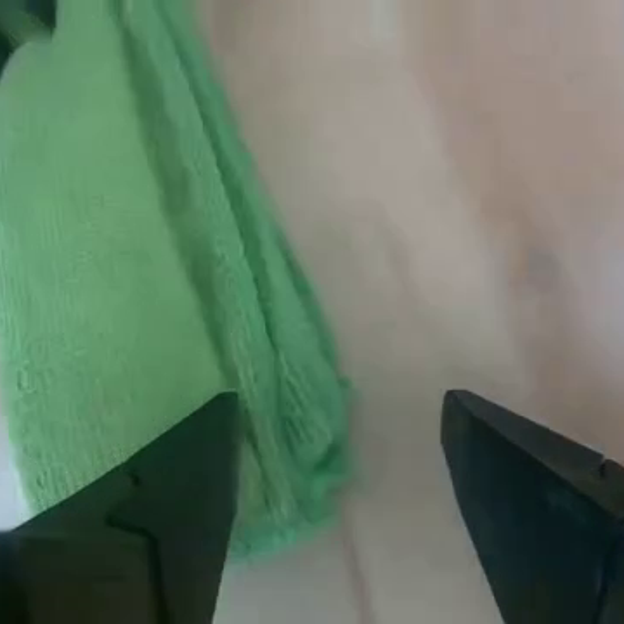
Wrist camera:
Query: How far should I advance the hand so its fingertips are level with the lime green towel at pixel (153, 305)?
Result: 27 mm
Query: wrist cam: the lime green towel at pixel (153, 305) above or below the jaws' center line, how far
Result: Up 12 mm
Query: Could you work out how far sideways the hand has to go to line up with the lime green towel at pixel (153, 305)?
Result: Left 42 mm
